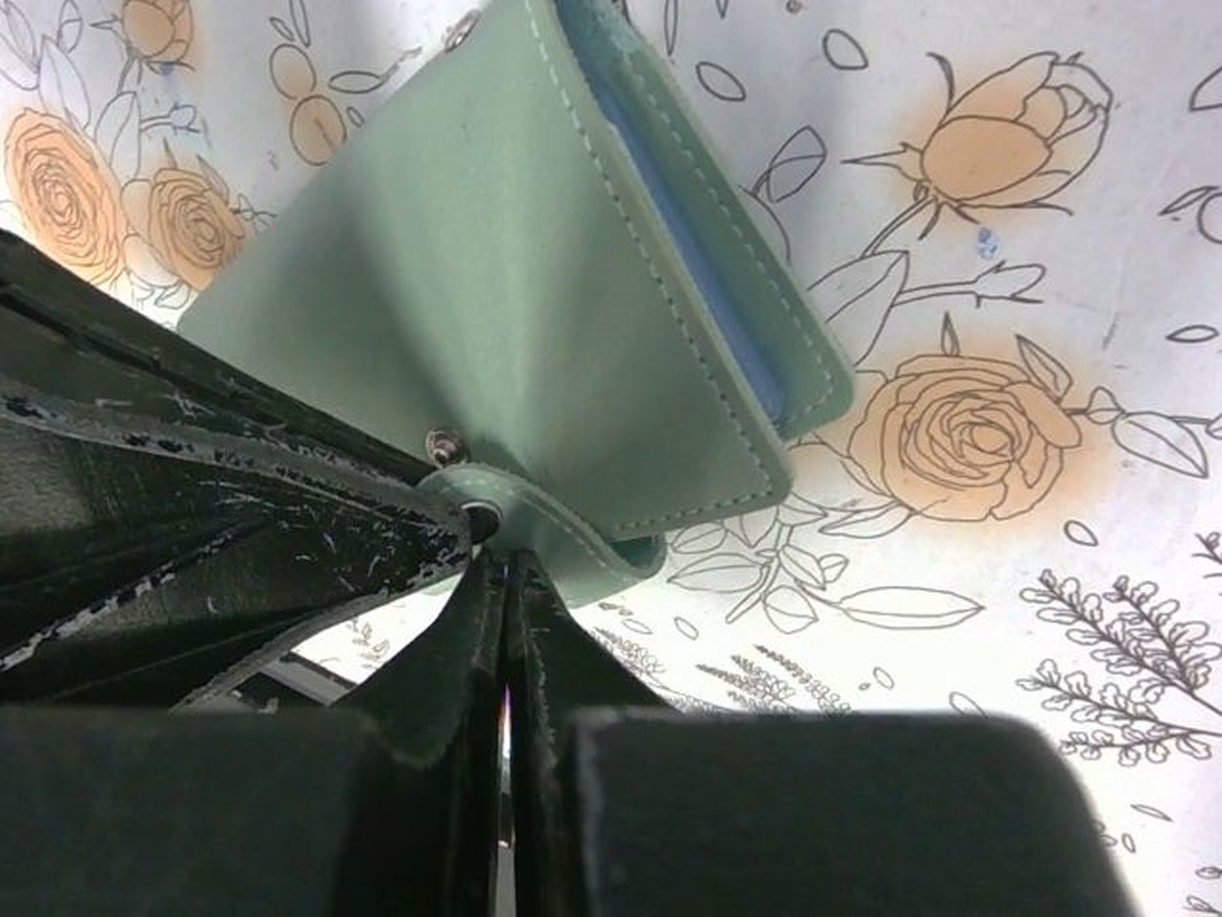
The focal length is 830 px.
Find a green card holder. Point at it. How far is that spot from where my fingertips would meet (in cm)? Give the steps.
Where the fingertips would meet: pixel (507, 570), depth ~ 14.9 cm
Green card holder: pixel (512, 287), depth ~ 11.9 cm
Forward = object depth - fingertip depth = 11.9 - 14.9 = -3.0 cm
Right of the fingertips ~ 0.1 cm
Down from the fingertips ~ -4.4 cm
Straight-line distance = sqrt(forward**2 + right**2 + down**2) = sqrt((-3.0)**2 + 0.1**2 + (-4.4)**2) = 5.3 cm
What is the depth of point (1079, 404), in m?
0.106
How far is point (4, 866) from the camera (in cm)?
3.0
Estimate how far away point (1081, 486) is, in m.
0.110
